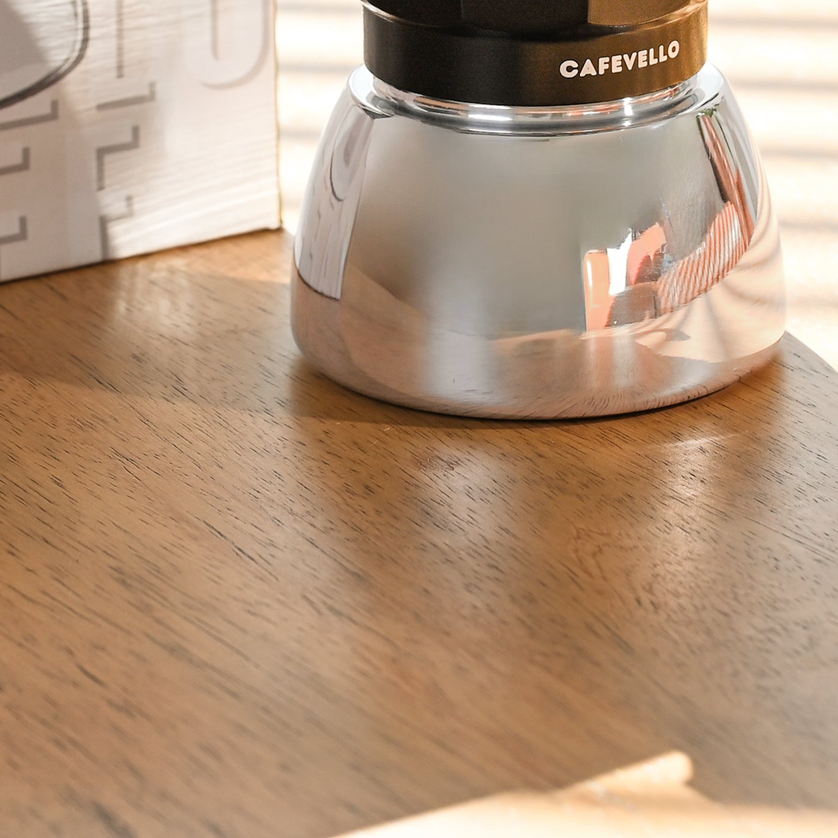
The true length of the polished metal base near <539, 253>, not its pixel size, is 107 mm.
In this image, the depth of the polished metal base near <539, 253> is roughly 898 mm.
